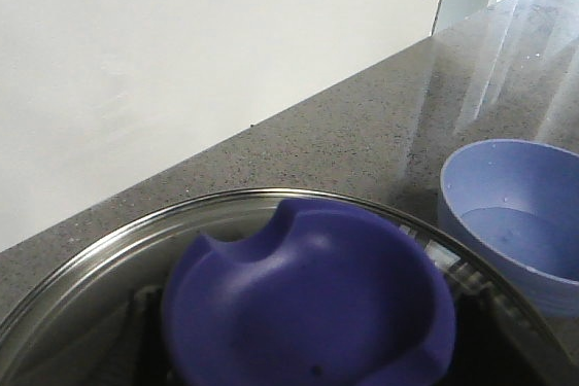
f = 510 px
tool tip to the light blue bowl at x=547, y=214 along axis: 27.4 centimetres
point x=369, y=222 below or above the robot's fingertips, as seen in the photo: Above
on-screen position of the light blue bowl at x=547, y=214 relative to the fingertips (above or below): Above
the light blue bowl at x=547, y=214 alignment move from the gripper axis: Right by 19.0 centimetres, then down by 9.7 centimetres
